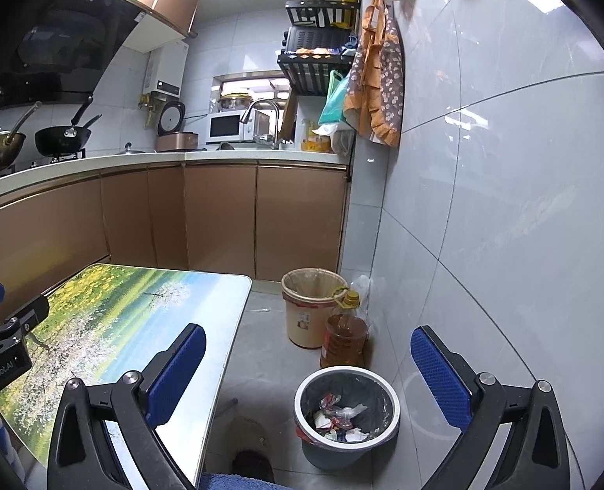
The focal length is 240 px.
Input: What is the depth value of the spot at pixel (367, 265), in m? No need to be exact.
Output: The camera is 1.06 m from the spot at pixel (367, 265).
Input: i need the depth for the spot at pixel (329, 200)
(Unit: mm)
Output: 1165 mm, roughly.
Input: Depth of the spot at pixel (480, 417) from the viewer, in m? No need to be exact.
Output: The depth is 0.04 m.
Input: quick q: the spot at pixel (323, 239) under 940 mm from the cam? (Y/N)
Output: N.
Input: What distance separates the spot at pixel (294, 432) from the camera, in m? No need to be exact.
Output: Approximately 0.58 m.
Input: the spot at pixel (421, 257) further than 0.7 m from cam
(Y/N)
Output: N.
